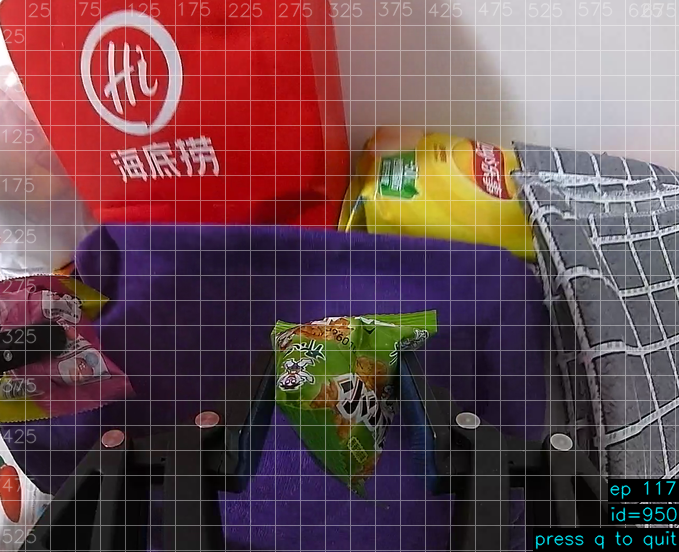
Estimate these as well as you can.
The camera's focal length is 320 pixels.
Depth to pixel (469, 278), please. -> 7.1 in.
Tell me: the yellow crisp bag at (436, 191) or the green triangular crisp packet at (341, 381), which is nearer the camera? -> The green triangular crisp packet.
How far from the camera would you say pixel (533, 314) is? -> 6.1 in.
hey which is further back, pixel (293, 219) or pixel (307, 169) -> Pixel (293, 219).
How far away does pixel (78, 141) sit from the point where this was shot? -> 6.6 in.
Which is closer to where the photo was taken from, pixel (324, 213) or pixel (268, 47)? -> Pixel (268, 47).
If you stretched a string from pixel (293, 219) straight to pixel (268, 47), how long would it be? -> 4.4 in.
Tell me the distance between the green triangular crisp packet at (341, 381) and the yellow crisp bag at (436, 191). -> 6.3 in.
